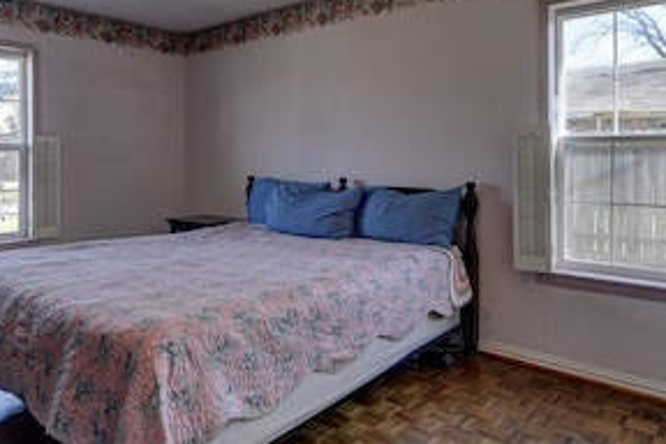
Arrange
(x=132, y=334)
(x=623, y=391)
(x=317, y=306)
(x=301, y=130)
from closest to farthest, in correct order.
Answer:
1. (x=132, y=334)
2. (x=317, y=306)
3. (x=623, y=391)
4. (x=301, y=130)

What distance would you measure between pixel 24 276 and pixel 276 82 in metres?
2.61

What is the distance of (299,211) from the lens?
3.75 meters

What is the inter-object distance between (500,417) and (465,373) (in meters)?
0.52

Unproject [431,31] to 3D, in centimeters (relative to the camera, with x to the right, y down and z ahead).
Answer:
(63, -126, 351)

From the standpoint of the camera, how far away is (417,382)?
122 inches

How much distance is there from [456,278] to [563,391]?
2.54 feet

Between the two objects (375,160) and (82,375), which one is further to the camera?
(375,160)

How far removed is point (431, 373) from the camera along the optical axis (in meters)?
3.24

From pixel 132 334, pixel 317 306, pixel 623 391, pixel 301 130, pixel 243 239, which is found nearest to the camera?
pixel 132 334

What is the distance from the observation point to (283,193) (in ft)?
13.1

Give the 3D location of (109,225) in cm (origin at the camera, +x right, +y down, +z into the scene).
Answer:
(-195, 0, 478)

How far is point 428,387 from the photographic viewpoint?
3.05m

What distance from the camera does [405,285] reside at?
2874 mm

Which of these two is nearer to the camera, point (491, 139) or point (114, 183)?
point (491, 139)

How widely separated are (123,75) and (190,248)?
232 cm

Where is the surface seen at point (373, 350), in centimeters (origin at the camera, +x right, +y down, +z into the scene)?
(18, 58, 270)

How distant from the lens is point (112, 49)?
4582 mm

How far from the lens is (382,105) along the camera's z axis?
379 cm

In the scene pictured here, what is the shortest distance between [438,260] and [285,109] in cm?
194

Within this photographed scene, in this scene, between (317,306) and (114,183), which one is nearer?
(317,306)

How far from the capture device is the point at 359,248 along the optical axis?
10.4 ft

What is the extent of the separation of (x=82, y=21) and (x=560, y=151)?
12.4ft
